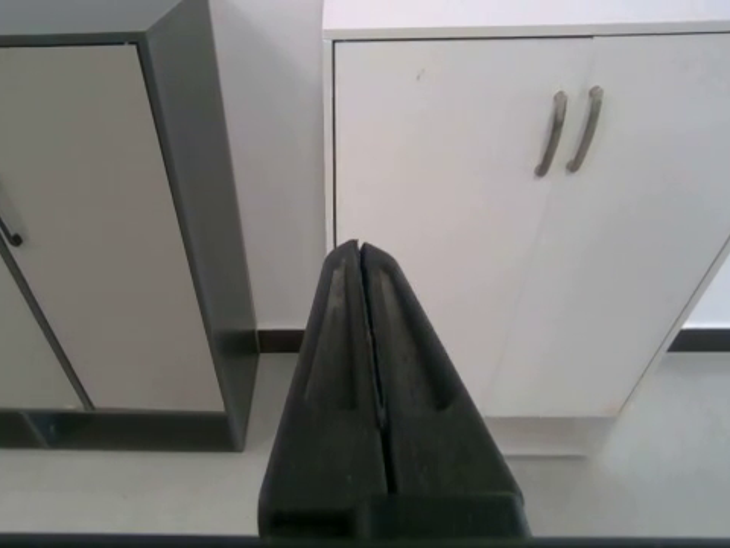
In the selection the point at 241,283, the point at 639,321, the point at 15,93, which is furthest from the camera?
the point at 241,283

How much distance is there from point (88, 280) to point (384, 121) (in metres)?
0.503

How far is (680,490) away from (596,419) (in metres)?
0.232

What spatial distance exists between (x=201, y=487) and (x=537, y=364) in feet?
2.357

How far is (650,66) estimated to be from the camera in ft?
1.873

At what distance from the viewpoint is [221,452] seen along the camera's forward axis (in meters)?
1.083

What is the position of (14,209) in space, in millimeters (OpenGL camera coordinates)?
(-480, 89, -646)

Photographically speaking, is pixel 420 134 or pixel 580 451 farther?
pixel 580 451

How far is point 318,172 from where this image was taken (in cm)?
99.1

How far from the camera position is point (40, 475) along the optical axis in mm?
1018

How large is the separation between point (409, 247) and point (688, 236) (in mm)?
380

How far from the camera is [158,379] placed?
90.3 cm

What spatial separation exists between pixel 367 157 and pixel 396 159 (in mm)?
36

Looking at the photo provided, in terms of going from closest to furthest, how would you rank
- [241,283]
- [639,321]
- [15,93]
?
[15,93] → [639,321] → [241,283]

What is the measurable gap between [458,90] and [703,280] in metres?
0.492

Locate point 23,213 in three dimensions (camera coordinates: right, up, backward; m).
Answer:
(-0.470, 0.083, -0.650)

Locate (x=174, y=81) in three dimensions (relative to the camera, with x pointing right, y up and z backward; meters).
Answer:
(-0.237, 0.238, -0.606)

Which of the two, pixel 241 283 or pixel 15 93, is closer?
pixel 15 93

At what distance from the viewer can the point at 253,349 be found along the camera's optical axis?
1.208 m

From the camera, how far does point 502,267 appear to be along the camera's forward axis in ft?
2.465

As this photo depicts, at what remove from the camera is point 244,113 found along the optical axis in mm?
901

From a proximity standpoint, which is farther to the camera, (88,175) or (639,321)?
(639,321)

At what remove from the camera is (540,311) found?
816 millimetres
